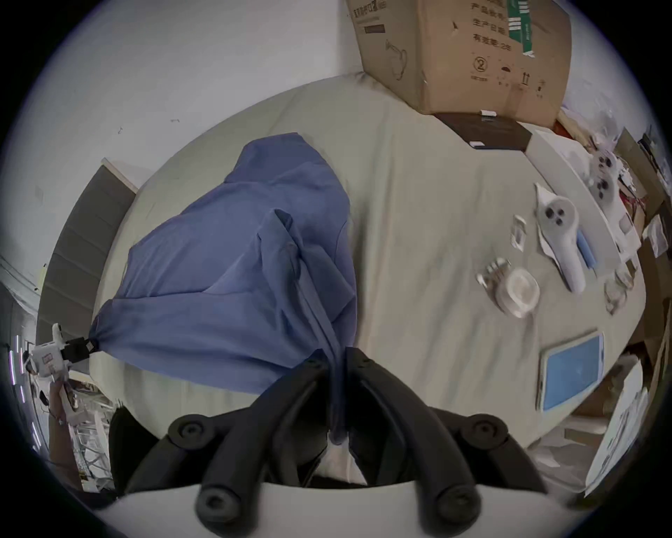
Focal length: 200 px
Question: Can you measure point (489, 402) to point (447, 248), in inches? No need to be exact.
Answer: ~7 inches

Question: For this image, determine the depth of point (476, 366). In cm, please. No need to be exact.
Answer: ~14 centimeters

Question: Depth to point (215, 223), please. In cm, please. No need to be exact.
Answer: ~28 centimeters

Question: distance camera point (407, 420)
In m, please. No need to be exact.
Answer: ~0.05 meters

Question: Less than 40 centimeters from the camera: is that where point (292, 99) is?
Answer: Nope

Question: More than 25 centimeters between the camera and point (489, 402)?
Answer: Nope

